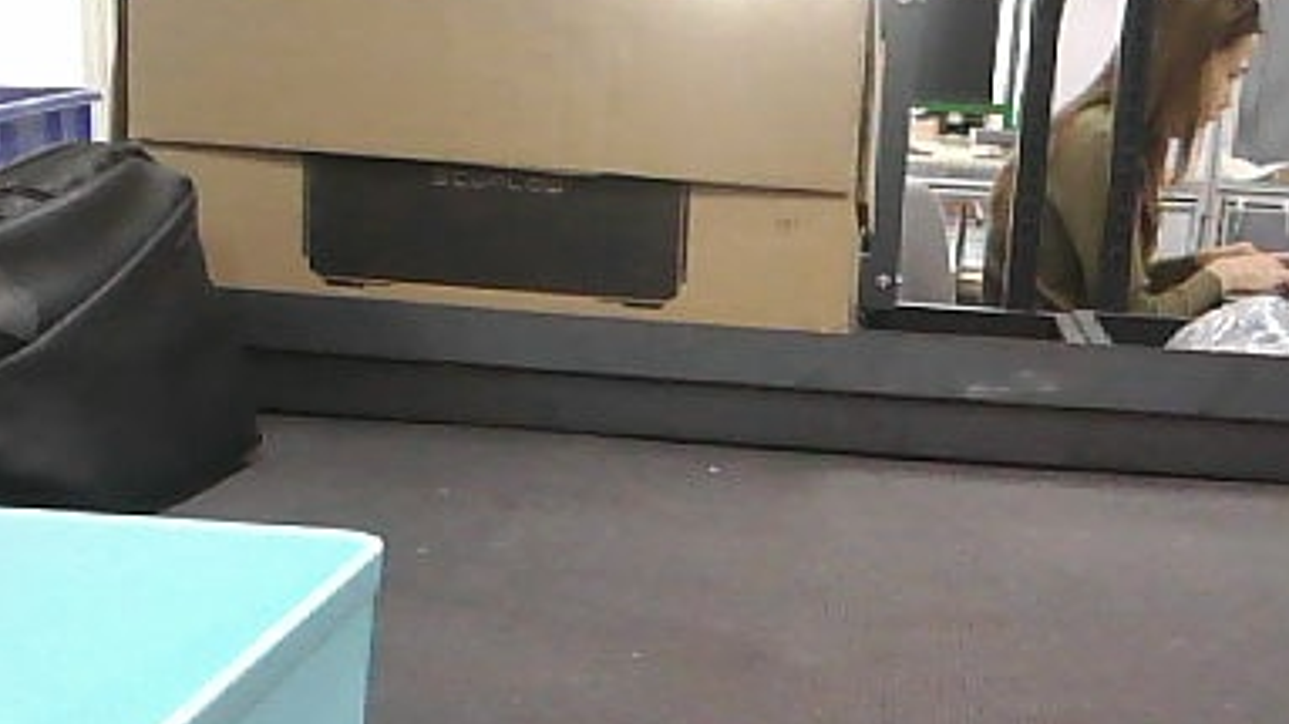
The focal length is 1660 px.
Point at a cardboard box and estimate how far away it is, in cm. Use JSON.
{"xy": [577, 102], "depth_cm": 105.2}
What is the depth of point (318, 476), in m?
0.95
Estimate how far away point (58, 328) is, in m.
0.78
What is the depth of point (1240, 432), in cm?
105.4
